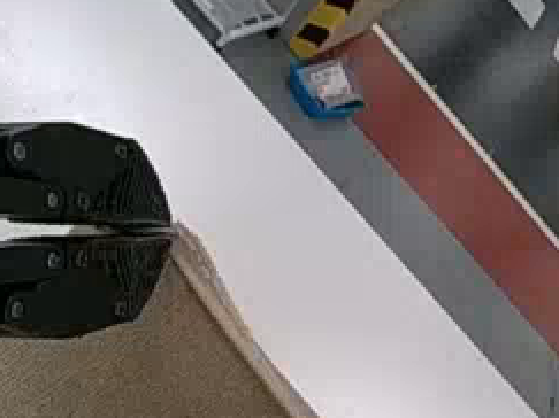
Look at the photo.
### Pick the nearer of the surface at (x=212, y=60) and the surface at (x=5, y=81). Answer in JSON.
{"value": "surface at (x=5, y=81)"}

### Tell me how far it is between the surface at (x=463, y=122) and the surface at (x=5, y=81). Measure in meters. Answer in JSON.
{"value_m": 2.92}

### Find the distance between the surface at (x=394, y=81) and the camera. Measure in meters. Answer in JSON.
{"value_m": 2.60}

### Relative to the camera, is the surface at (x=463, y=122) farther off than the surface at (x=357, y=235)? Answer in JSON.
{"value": true}

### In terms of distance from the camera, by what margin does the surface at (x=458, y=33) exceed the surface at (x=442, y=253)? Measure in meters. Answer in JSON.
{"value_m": 1.74}

